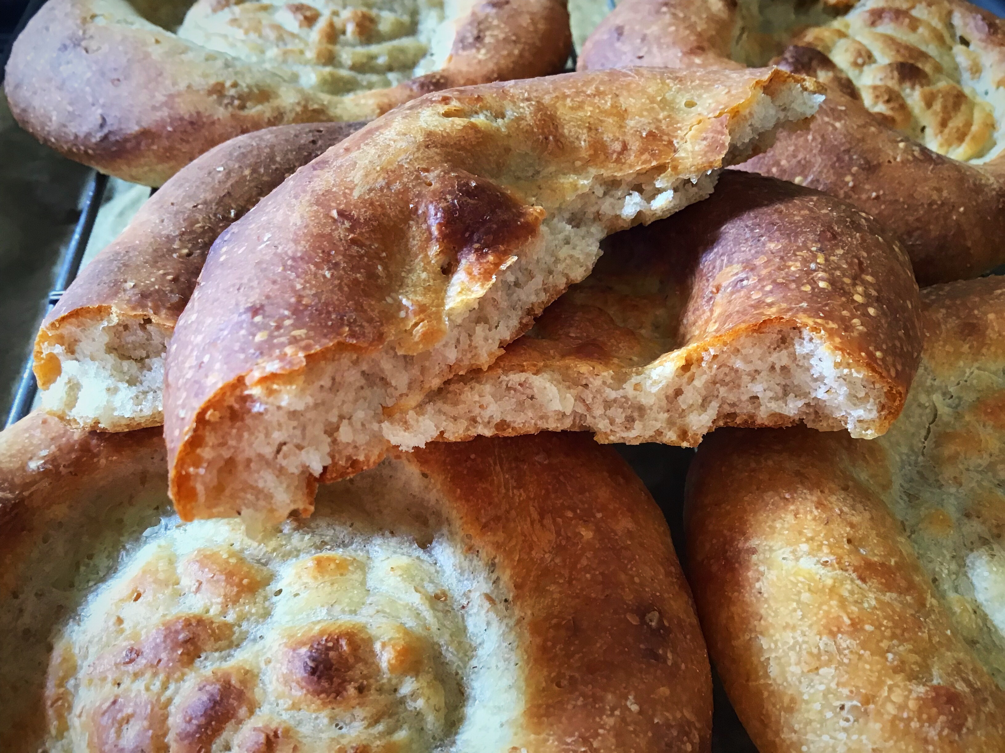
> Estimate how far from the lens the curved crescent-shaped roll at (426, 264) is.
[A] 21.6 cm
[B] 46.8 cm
[A] 21.6 cm
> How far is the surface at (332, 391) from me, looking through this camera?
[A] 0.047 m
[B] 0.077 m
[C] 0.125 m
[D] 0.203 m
[D] 0.203 m
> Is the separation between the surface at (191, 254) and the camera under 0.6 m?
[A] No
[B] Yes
[B] Yes
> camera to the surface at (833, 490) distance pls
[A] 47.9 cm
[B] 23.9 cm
[B] 23.9 cm
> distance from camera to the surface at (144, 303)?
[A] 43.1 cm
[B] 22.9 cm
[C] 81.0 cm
[B] 22.9 cm
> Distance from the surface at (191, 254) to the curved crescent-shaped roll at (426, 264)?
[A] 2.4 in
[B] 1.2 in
[A] 2.4 in
